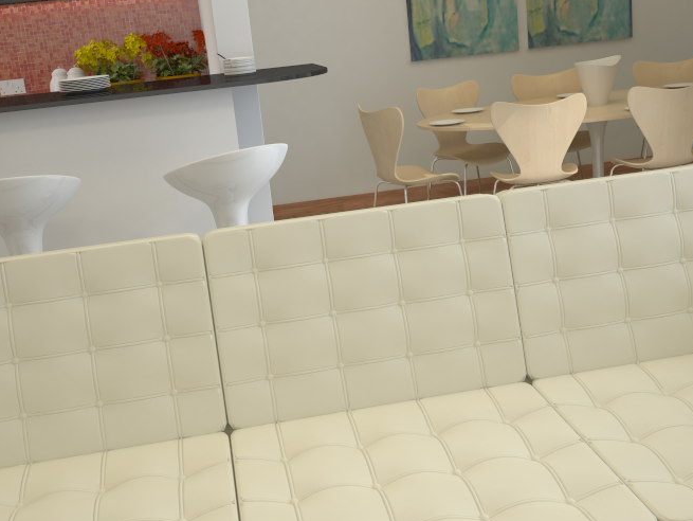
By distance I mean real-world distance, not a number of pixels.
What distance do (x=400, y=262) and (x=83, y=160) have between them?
1716mm

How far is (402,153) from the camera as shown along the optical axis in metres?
7.02

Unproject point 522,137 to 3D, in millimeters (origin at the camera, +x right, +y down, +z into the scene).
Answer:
(923, -648, 4911)

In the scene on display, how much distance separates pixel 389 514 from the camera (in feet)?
6.24

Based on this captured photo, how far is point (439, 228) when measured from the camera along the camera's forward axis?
243 centimetres

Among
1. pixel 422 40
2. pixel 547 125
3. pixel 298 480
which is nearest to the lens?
pixel 298 480

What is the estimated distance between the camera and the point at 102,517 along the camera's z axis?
78.9 inches

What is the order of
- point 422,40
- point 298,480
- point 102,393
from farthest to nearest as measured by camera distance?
1. point 422,40
2. point 102,393
3. point 298,480

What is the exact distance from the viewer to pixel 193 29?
258 inches

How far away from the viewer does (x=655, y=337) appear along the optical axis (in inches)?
98.2

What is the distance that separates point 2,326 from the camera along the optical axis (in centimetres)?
227

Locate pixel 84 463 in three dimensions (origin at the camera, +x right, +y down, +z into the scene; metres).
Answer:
(-0.63, 0.48, 2.24)

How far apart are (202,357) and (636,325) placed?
1146 mm

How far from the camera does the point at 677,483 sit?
1.93 meters

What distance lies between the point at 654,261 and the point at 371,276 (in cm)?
77

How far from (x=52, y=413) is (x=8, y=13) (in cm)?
480

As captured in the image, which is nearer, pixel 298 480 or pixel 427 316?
pixel 298 480

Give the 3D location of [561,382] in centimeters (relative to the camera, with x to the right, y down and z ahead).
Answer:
(55, 31, 241)

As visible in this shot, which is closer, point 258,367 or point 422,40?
point 258,367

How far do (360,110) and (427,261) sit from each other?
10.2 ft

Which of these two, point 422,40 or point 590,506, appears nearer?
point 590,506

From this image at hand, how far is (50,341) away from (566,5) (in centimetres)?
563

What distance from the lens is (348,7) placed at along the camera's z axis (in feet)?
22.0
